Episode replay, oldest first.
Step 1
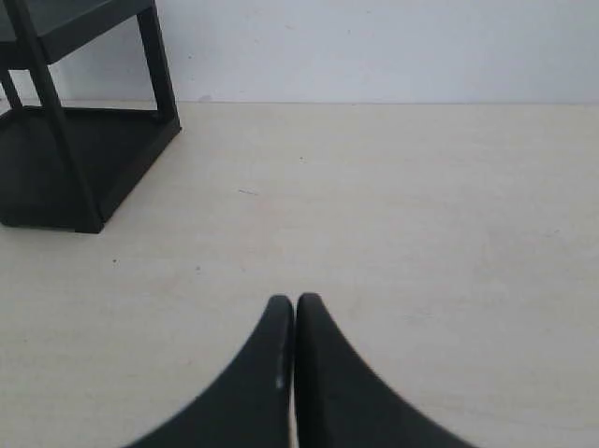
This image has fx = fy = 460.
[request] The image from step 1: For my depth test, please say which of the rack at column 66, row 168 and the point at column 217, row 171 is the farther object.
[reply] point at column 217, row 171
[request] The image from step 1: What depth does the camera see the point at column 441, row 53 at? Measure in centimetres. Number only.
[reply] 61.9
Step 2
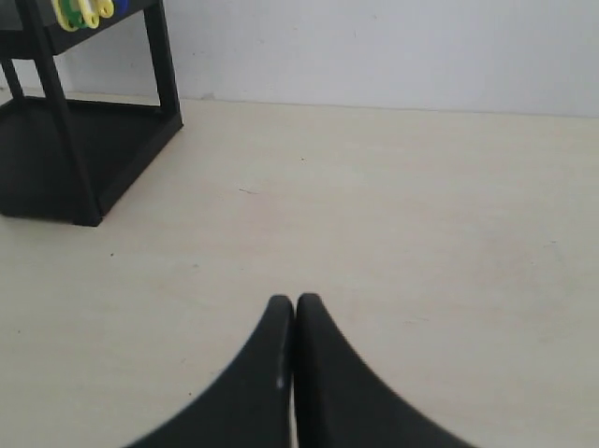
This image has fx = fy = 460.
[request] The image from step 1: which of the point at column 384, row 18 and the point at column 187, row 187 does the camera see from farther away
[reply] point at column 384, row 18
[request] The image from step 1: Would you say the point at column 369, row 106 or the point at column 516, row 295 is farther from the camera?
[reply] point at column 369, row 106
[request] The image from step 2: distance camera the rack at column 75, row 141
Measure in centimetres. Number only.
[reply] 40.5
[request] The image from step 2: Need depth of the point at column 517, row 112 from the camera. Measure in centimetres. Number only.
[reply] 64.9
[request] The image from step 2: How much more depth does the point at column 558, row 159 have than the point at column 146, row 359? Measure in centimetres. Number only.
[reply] 22.5
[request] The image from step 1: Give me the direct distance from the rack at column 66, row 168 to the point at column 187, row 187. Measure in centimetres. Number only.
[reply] 12.9
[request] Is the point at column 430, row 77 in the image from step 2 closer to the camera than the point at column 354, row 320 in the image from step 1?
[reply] No
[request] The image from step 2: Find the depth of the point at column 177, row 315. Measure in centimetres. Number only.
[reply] 35.3
